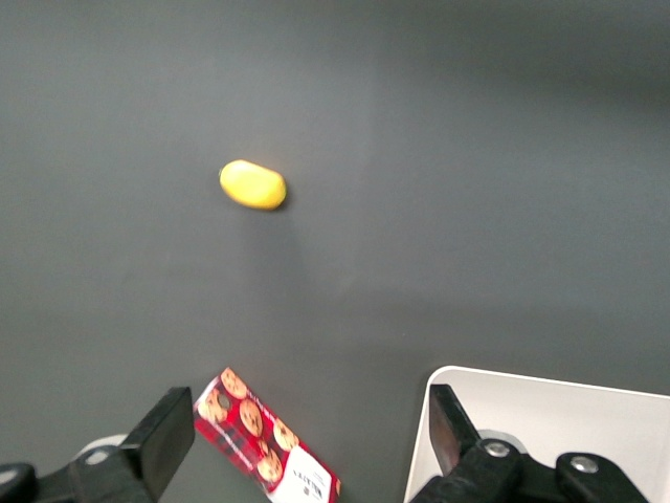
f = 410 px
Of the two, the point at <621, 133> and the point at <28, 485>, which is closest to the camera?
The point at <28, 485>
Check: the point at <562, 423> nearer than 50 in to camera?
Yes
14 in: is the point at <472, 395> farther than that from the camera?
Yes
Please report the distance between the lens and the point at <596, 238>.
Approximately 21.3 in
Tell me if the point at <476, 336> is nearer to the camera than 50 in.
Yes
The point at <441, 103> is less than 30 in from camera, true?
Yes
